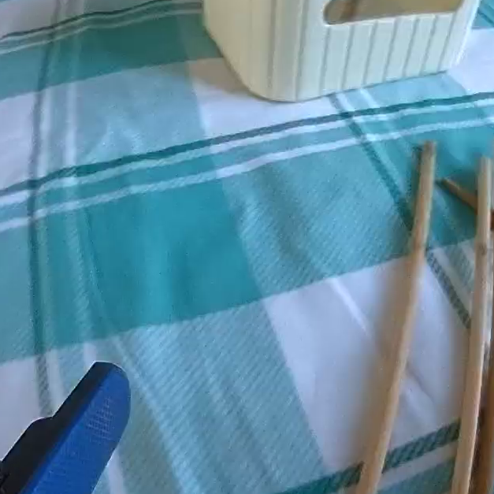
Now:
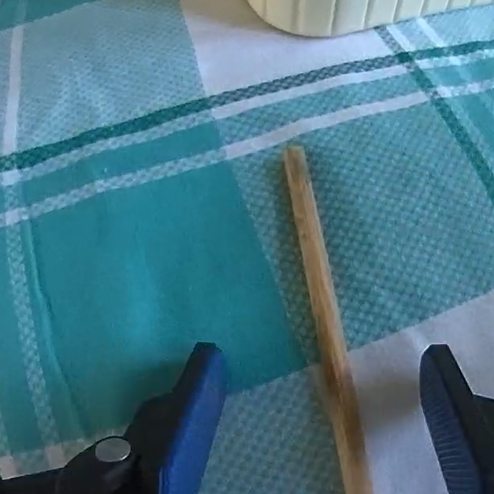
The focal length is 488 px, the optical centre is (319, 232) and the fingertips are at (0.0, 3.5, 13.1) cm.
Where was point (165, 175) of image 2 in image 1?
[178, 185]
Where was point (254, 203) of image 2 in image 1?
[235, 204]
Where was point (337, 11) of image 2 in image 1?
[298, 84]
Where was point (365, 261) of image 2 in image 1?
[304, 238]
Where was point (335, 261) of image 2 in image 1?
[284, 239]
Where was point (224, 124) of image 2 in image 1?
[218, 156]
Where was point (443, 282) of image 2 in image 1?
[357, 253]
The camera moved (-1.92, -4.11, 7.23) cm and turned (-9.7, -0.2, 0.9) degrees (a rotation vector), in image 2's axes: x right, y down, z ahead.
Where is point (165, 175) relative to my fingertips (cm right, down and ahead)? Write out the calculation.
Match in image 1: (178, 185)
Lens distortion: small
Corrected for the turn = (178, 185) rotated by (9.7, 0.2, -0.9) degrees = (174, 102)
Parallax in y = 102 - 175 = -73 px
Pixels from centre = 102 - 232 = -130 px
Depth = (focal length * move down - pixels from centre * move ahead) / parallax = (488 * (-4.11) - (-130) * 7.23) / (-73) = (-2005.68 - (-939.9)) / (-73) = -1065.78 / (-73) = 14.6 cm
Right of the camera ≈ -4.8 cm
Down from the camera ≈ -1.8 cm
Offset = (right, down, depth) - fingertips = (-4.8, -1.8, 14.6) - (0.0, 3.5, 13.1) = (-4.8, -5.3, 1.5) cm
If I closed now, would that point be between the fingertips? no
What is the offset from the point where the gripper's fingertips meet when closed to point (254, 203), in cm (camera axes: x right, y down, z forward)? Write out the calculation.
Match in image 1: (235, 204)
Lens distortion: small
Corrected for the turn = (235, 204) rotated by (9.7, 0.2, -0.9) degrees = (234, 121)
Parallax in y = 121 - 203 = -82 px
Pixels from centre = 121 - 232 = -111 px
Depth = (focal length * move down - pixels from centre * move ahead) / parallax = (488 * (-4.11) - (-111) * 7.23) / (-82) = (-2005.68 - (-802.53)) / (-82) = -1203.15 / (-82) = 14.7 cm
Right of the camera = (x - centre x) * depth / focal length = (254 - 319) * 14.7 / 488 = -2.0 cm
Down from the camera = (y - centre y) * depth / focal length = (203 - 232) * 14.7 / 488 = -0.9 cm
Offset = (right, down, depth) - fingertips = (-2.0, -0.9, 14.7) - (0.0, 3.5, 13.1) = (-2.0, -4.4, 1.6) cm
If I closed now, would that point be between the fingertips? no
